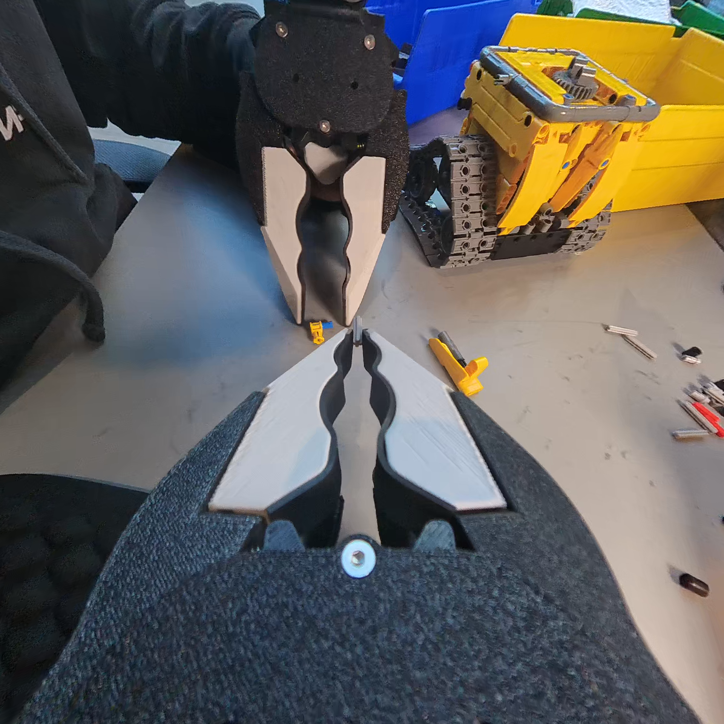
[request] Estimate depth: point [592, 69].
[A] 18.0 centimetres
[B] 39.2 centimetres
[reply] [A] 18.0 centimetres
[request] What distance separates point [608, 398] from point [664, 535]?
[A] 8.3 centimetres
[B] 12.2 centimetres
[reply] [A] 8.3 centimetres
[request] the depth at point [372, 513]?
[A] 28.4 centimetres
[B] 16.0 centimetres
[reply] [B] 16.0 centimetres
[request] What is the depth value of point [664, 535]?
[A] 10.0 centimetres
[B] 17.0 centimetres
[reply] [B] 17.0 centimetres
